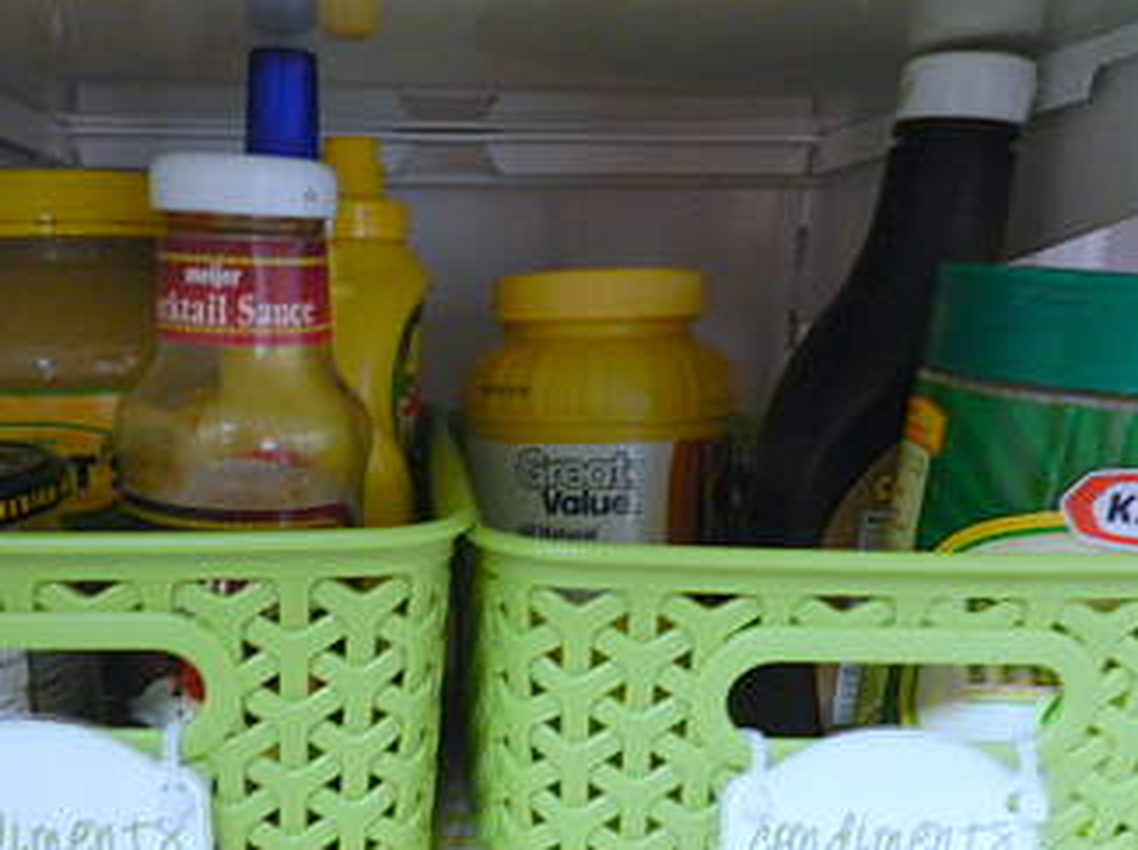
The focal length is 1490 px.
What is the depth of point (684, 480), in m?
0.423
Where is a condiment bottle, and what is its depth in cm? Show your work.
Location: (880, 341)
Edge pixels: (747, 718), (978, 54)
Apparent size = sqrt((978 - 747)^2 + (718 - 54)^2) = 703 px
True size ≈ 20.0 cm
Distance from the camera = focal length * true size / apparent size = 1490 * 20.0 / 703 = 42.4 cm
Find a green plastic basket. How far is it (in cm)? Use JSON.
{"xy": [253, 732], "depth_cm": 32.9}
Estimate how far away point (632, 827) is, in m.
0.344
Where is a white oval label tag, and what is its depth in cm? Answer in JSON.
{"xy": [40, 837], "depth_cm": 33.0}
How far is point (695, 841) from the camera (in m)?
0.344
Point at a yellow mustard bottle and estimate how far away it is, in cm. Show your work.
Location: (376, 320)
Edge pixels: (355, 138), (397, 522)
Apparent size = sqrt((397 - 355)^2 + (522 - 138)^2) = 386 px
True size ≈ 10.8 cm
Distance from the camera = focal length * true size / apparent size = 1490 * 10.8 / 386 = 41.7 cm
